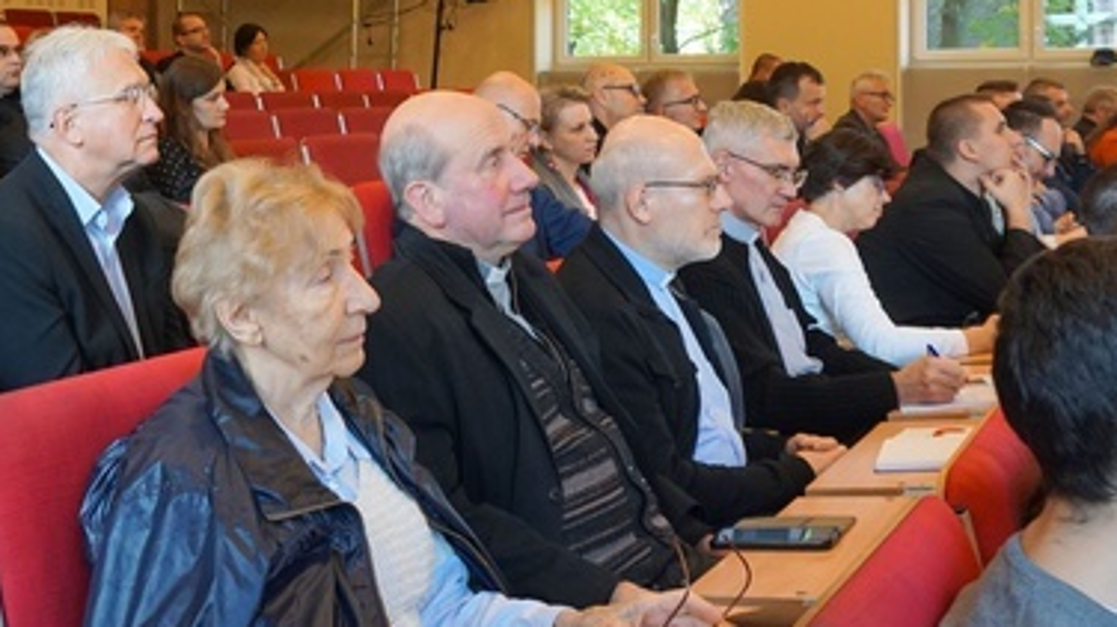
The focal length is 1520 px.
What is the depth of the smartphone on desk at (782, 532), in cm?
198.1
